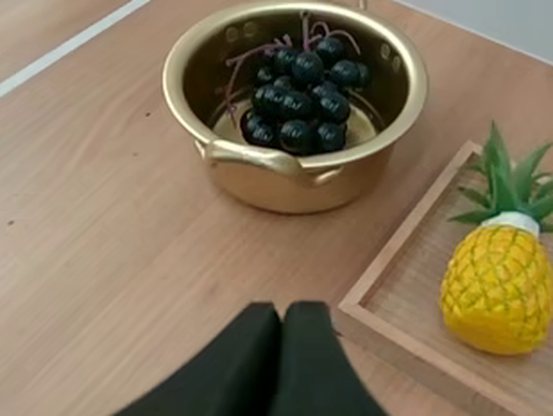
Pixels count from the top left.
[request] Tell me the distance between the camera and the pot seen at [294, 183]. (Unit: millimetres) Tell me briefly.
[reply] Somewhere near 405 mm.
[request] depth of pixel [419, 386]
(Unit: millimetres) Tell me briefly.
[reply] 375 mm.
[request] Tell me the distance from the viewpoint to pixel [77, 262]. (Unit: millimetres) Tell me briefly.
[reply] Somewhere near 435 mm.
